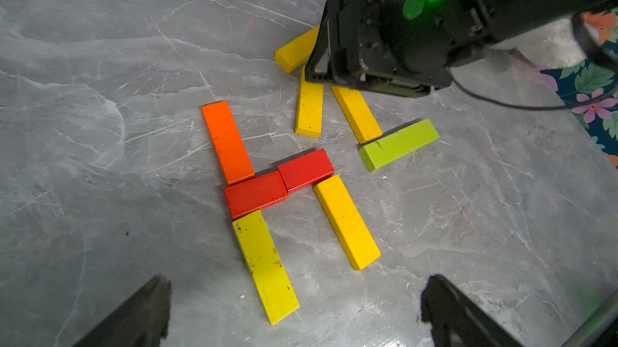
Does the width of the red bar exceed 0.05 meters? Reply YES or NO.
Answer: NO
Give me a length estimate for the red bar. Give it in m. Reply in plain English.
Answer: About 0.059 meters.
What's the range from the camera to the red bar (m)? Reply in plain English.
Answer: Roughly 0.265 meters from the viewpoint.
